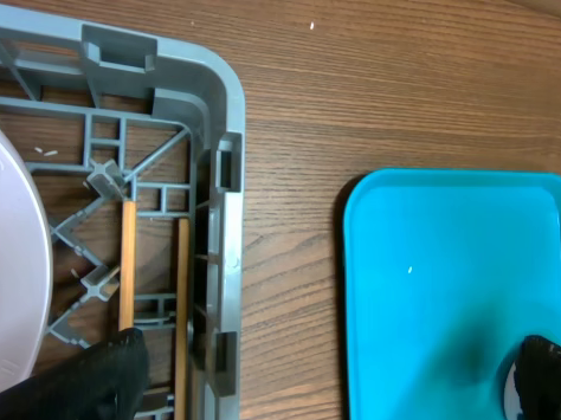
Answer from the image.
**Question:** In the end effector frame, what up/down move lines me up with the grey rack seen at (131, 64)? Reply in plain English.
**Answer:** In end-effector coordinates, the vertical delta from the gripper's pointing axis to the grey rack is 0.056 m up.

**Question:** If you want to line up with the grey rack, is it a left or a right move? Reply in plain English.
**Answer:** Relative to the gripper, the grey rack is on the left.

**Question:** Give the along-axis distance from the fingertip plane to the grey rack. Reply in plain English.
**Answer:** The forward offset of the grey rack from the gripper's fingertips along the approach axis is 0.131 m.

